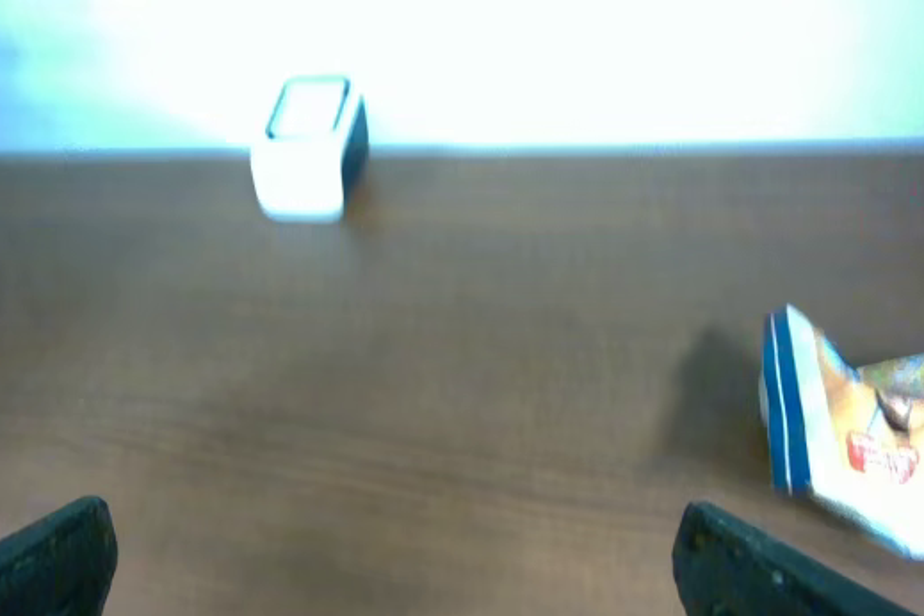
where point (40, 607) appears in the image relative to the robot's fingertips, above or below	Below
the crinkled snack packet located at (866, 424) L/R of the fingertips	Right
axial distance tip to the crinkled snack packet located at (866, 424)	12.0 centimeters
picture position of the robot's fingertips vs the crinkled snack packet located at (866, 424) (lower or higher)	Lower
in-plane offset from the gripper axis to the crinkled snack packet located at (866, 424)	18.9 centimeters to the right, 6.3 centimeters down
